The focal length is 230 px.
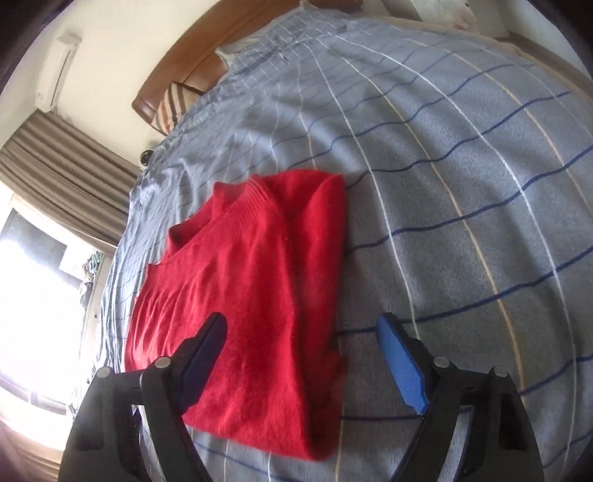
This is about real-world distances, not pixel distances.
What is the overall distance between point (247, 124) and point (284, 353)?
400 millimetres

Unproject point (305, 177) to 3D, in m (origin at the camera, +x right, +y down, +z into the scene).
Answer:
(0.005, -0.064, 0.181)

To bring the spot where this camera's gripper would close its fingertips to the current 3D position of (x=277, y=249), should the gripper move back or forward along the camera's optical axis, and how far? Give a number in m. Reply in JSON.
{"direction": "forward", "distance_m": 0.030}

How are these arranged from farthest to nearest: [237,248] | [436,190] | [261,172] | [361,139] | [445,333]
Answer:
1. [261,172]
2. [237,248]
3. [361,139]
4. [436,190]
5. [445,333]

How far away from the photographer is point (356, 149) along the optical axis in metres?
0.165

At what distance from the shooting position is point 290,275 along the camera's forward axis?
142 mm

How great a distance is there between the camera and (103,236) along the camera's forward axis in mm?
1477

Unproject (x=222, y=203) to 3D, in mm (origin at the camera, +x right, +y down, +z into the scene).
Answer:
(-87, -58, 243)

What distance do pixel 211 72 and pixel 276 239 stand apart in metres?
1.640

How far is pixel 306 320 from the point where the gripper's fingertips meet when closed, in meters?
0.006

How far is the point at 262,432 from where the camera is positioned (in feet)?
0.338

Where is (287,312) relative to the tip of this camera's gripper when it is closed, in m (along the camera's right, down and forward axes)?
(-0.008, -0.002, 0.004)

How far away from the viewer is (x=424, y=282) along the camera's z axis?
4.28 inches

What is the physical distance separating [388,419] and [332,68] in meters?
0.447

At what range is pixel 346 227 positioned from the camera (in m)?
0.149

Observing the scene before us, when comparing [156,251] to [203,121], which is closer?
[156,251]

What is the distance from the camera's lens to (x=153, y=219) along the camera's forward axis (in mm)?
555

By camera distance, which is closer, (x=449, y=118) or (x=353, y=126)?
(x=449, y=118)

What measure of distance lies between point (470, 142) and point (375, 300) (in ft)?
0.418

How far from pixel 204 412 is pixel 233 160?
1.064ft

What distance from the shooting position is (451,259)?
0.104 metres

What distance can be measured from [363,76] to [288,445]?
1.179 feet

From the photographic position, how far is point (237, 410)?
0.389ft

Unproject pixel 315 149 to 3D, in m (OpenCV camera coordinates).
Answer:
(0.015, -0.099, 0.200)

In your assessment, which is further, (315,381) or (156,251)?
(156,251)

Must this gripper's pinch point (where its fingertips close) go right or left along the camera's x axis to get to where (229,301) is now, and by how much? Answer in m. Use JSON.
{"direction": "left", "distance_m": 0.055}

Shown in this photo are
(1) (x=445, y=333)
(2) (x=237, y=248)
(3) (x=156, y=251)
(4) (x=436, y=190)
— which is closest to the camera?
(1) (x=445, y=333)
